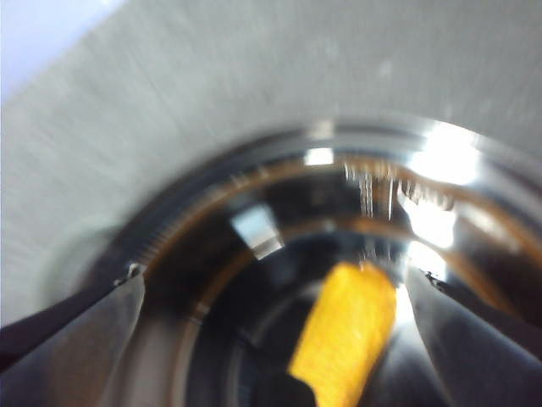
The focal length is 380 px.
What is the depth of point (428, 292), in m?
0.117
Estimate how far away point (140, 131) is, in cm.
42.2
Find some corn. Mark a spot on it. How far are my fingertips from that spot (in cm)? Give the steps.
Where the fingertips would meet: pixel (277, 276), depth: about 13.4 cm
Corn: pixel (349, 324), depth: about 19.0 cm
Forward = object depth - fingertip depth = 19.0 - 13.4 = 5.6 cm
Right of the fingertips: about 3.6 cm
Down from the fingertips: about 3.5 cm
Total distance = sqrt(forward^2 + right^2 + down^2) = sqrt(5.6^2 + 3.6^2 + 3.5^2) = 7.5 cm
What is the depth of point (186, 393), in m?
0.201
